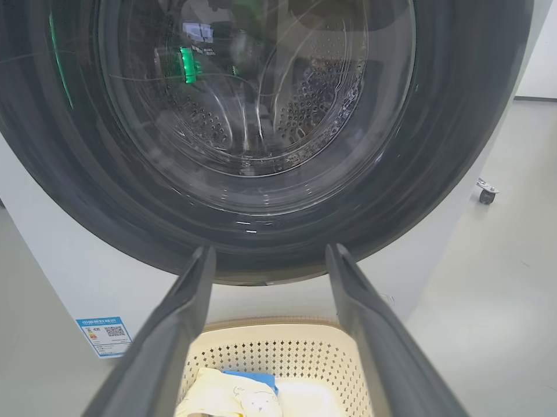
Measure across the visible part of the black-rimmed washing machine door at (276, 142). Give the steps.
Real size ≈ 47.6 cm
Opposite edges: (7, 142), (485, 142)
Apparent size = 485 - 7 = 478 px
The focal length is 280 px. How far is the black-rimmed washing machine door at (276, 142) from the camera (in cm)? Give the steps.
Depth = focal length · real size / apparent size = 280 · 47.6 / 478 = 27.9 cm
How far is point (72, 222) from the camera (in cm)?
33.7
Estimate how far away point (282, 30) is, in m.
0.289
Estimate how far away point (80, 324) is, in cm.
44.1
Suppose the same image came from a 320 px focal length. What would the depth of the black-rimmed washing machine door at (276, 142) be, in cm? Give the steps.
Depth = focal length · real size / apparent size = 320 · 47.6 / 478 = 31.9 cm
